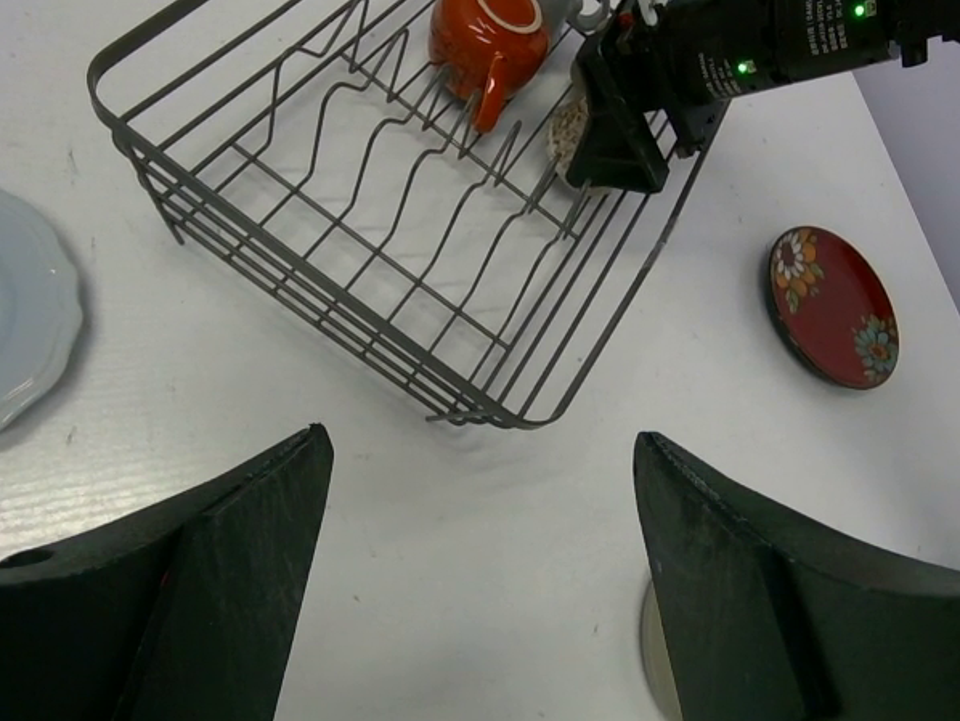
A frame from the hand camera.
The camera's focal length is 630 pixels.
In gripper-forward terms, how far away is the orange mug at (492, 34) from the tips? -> 13.6in or so.
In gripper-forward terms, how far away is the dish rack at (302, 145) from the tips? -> 11.4in or so.
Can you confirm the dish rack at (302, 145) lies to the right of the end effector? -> no
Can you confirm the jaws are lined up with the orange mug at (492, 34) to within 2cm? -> no
